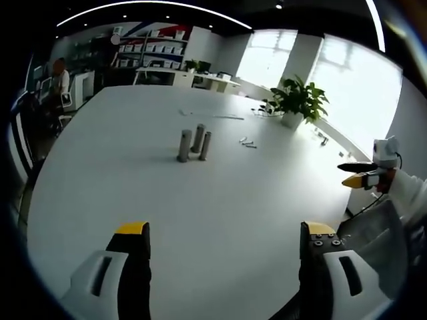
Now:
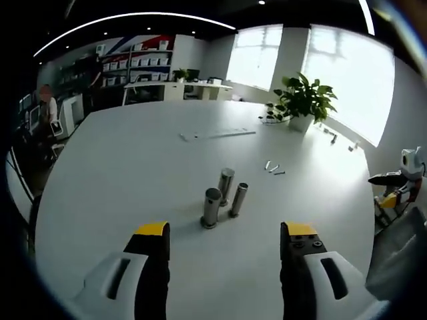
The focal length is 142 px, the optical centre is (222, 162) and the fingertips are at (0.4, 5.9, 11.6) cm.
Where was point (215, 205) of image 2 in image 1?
[187, 142]
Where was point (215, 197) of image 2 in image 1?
[187, 134]
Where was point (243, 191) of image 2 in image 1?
[208, 136]
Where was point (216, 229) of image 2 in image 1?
[187, 163]
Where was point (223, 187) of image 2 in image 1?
[197, 136]
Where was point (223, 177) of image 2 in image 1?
[197, 128]
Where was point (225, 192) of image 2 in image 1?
[199, 141]
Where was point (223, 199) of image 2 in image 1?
[196, 147]
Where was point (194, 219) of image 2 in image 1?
[171, 155]
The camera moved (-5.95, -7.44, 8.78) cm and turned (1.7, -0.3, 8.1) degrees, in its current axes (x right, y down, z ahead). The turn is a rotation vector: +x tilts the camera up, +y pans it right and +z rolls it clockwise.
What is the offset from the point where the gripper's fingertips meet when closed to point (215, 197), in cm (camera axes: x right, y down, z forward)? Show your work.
Match in image 1: (187, 134)
Lens distortion: small
With the camera's turn undone = (187, 134) rotated by (-1.7, 0.3, -8.1) degrees = (185, 143)
Disparity in y = 143 − 197 = -54 px
Pixels from centre = 143 − 162 = -19 px
Depth = (focal length × move down − pixels from centre × move ahead) / disparity = (142 × (-7.44) − (-19) × 8.78) / (-54) = (-1056.48 − (-166.82)) / (-54) = -889.66 / (-54) = 16.5 cm
Right of the camera = (x − centre x) × depth / focal length = (215 − 222) × 16.5 / 142 = -0.8 cm
Down from the camera = (y − centre y) × depth / focal length = (197 − 162) × 16.5 / 142 = 4.1 cm
From the fingertips = (right, down, depth) − fingertips = (-0.8, 4.1, 16.5) − (0.4, 5.9, 11.6) = (-1.2, -1.8, 4.9) cm
Between the fingers? no
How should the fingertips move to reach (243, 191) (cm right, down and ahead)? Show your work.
Match in image 1: (208, 136)
Lens distortion: small
With the camera's turn undone = (208, 136) rotated by (-1.7, 0.3, -8.1) degrees = (206, 142)
Disparity in y = 142 − 191 = -49 px
Pixels from centre = 142 − 162 = -20 px
Depth = (focal length × move down − pixels from centre × move ahead) / disparity = (142 × (-7.44) − (-20) × 8.78) / (-49) = (-1056.48 − (-175.6)) / (-49) = -880.88 / (-49) = 18.0 cm
Right of the camera = (x − centre x) × depth / focal length = (243 − 222) × 18.0 / 142 = 2.7 cm
Down from the camera = (y − centre y) × depth / focal length = (191 − 162) × 18.0 / 142 = 3.7 cm
From the fingertips = (right, down, depth) − fingertips = (2.7, 3.7, 18.0) − (0.4, 5.9, 11.6) = (2.3, -2.2, 6.4) cm
Between the fingers? no
